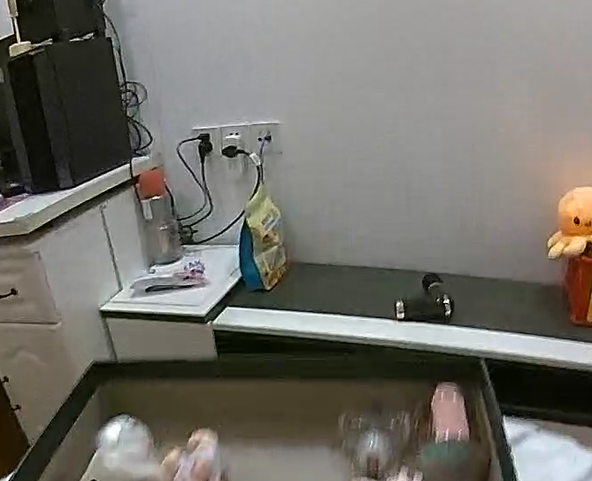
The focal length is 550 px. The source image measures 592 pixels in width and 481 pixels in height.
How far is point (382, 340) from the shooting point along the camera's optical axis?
3.531ft

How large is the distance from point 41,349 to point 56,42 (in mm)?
757

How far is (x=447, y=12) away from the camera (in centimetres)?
117.2

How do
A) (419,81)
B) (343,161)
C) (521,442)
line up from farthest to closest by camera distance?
(343,161), (419,81), (521,442)

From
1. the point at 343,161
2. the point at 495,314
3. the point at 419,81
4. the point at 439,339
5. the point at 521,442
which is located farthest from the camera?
the point at 343,161

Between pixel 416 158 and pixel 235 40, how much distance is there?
0.54 meters

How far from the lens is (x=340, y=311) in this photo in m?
1.20

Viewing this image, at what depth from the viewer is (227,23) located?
1337 millimetres

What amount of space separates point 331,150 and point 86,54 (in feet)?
2.19

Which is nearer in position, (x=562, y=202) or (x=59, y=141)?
(x=562, y=202)

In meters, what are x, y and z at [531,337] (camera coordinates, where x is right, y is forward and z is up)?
(0.488, 1.047, -0.178)

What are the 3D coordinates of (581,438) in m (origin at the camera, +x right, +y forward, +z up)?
(0.612, 0.985, -0.378)

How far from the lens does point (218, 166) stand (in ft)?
4.82

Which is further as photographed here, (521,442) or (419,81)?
(419,81)

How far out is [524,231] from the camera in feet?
4.20

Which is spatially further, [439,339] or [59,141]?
[59,141]

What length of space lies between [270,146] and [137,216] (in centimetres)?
39.6

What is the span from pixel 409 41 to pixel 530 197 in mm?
465

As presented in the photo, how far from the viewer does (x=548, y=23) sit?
1103 mm

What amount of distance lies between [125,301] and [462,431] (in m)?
1.12

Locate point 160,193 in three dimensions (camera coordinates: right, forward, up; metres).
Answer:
(-0.355, 1.434, 0.136)

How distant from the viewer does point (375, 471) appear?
30.6 centimetres

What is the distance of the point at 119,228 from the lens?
1.36m
